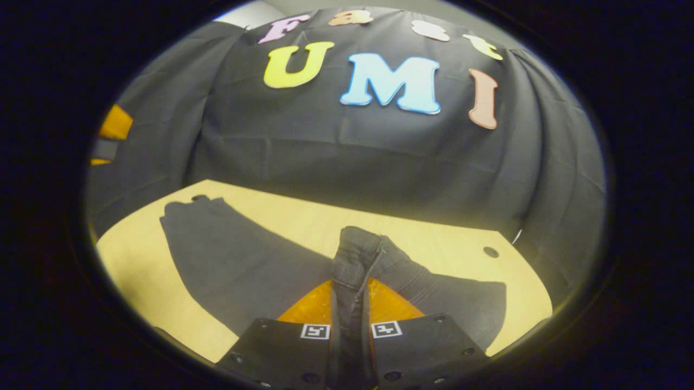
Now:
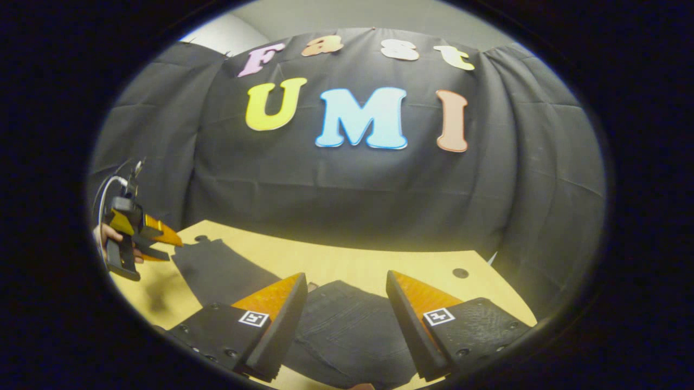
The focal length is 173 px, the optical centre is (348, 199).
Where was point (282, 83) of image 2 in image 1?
[307, 46]
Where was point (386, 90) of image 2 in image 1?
[419, 59]
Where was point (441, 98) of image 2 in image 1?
[474, 76]
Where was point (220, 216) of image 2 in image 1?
[224, 176]
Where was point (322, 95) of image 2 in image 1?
[350, 57]
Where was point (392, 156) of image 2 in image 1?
[423, 120]
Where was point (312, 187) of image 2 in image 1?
[332, 145]
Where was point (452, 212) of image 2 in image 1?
[478, 188]
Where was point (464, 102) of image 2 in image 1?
[495, 84]
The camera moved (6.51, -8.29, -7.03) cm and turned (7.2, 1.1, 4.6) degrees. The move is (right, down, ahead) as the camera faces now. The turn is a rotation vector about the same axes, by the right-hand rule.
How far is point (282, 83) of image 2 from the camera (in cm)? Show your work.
Same point in image 1: (307, 46)
Lens distortion: too large to triangulate
Depth by eye ~ 62.0 cm
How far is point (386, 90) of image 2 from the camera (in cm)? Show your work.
Same point in image 1: (419, 59)
Lens distortion: too large to triangulate
Depth by eye ~ 56.8 cm
